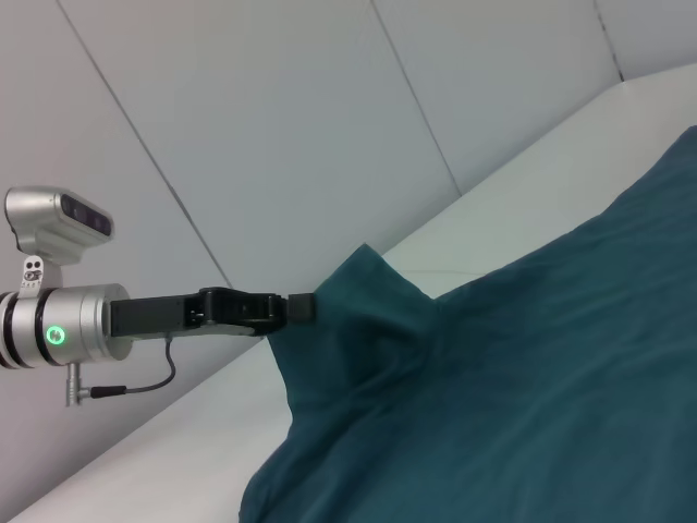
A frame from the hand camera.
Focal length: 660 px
[request] How far into the scene is the lifted sleeve @ (359, 306), counting from the camera? Answer in cm. Reply in plain English.
[reply] That's 54.9 cm.
[request] Distance, the lifted sleeve @ (359, 306) to the spot at (459, 138)? Answer in cm. Reply in plain English.
[reply] About 55.4 cm.
[request] Of the spot at (459, 138) and the spot at (484, 486), which is a longer way from the camera? Reply in plain English.
[reply] Farther: the spot at (459, 138)
[request] Taking depth into account, what's the distance between the spot at (633, 446) and the spot at (573, 107)? Answer in cm. Reply in plain English.
[reply] Around 85.2 cm, point to point.
[request] Distance, the spot at (484, 486) to the spot at (191, 256)? Answer in cm. Reply in plain English.
[reply] Just about 57.3 cm.
[request] From where this photo was taken, how far away is the spot at (573, 107)? Answer in cm. Reply in plain English.
[reply] About 111.1 cm from the camera.
[request] How much distance lies between the spot at (346, 452) and the spot at (78, 134), point to point? Answer in cm. Reply in plain English.
[reply] approx 54.2 cm
